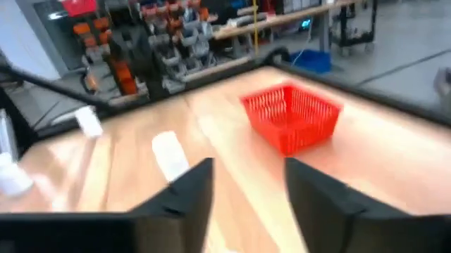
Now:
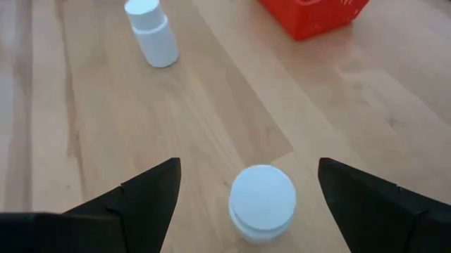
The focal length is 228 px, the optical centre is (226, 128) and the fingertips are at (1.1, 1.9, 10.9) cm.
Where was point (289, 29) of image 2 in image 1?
[277, 148]
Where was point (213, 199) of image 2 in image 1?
out of view
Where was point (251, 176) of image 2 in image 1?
out of view
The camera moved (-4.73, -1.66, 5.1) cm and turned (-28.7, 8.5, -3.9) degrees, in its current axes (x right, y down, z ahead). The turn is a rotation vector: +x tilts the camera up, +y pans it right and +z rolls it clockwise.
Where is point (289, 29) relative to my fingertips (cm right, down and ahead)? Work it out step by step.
In image 1: (277, 148)
Lens distortion: small
Corrected for the turn = (277, 148) rotated by (28.7, -8.5, 3.9) degrees = (247, 31)
Parallax in x = 247 - 289 = -42 px
Pixels from centre = 247 - 226 = 21 px
Depth = (focal length * move right - pixels from centre * move ahead) / parallax = (228 * (-4.73) - 21 * 5.1) / (-42) = (-1078.44 - 107.1) / (-42) = -1185.54 / (-42) = 28.2 cm
Right of the camera = (x - centre x) * depth / focal length = (289 - 226) * 28.2 / 228 = 7.8 cm
Down from the camera = (y - centre y) * depth / focal length = (29 - 128) * 28.2 / 228 = -12.2 cm
Offset = (right, down, depth) - fingertips = (7.8, -12.2, 28.2) - (1.1, 1.9, 10.9) = (6.7, -14.1, 17.3) cm
If I closed now, would that point be between the fingertips? no
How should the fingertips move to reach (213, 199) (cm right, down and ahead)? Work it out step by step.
In image 1: out of view, so can't triangulate
Depth ~ 19.2 cm
Right of the camera = (x - centre x) * depth / focal length = (213 - 226) * 19.2 / 228 = -1.1 cm
Down from the camera = (y - centre y) * depth / focal length = (199 - 128) * 19.2 / 228 = 6.0 cm
Offset = (right, down, depth) - fingertips = (-1.1, 6.0, 19.2) - (1.1, 1.9, 10.9) = (-2.2, 4.1, 8.3) cm
If I closed now, would that point be between the fingertips? no
